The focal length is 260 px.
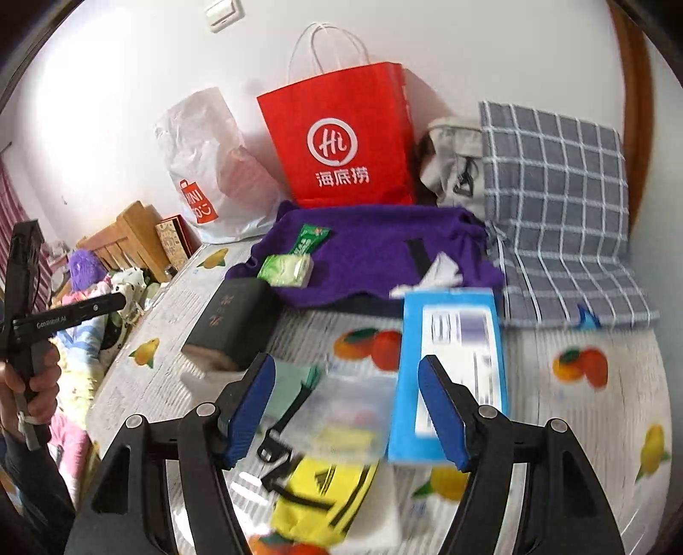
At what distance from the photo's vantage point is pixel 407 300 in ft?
0.798

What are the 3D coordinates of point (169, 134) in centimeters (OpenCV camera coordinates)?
(-31.6, -27.8, 32.8)

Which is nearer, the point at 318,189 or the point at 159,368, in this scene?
the point at 159,368

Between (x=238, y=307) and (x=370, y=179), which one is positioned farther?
(x=370, y=179)

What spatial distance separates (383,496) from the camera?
5.92 inches

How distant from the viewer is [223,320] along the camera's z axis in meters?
0.275

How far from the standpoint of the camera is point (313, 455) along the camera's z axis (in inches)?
6.90

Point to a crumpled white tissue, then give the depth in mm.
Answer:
[431,273], 309 mm

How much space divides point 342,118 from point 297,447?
0.422 meters

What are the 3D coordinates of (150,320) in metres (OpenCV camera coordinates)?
(-0.393, 0.059, 0.417)

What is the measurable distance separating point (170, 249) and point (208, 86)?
0.643 metres

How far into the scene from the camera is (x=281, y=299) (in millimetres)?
332

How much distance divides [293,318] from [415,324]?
0.572 ft

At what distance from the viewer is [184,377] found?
0.806ft

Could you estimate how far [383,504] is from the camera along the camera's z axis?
0.145 metres

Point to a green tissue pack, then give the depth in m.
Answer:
(286, 270), 0.362 m

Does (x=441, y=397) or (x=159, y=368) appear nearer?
(x=441, y=397)

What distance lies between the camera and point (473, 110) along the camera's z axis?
1.154 ft

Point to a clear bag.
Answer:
(350, 410)

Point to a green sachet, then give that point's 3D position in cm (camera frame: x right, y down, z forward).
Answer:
(312, 241), at (-5.9, -8.3, 44.0)

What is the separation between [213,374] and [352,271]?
0.228 metres
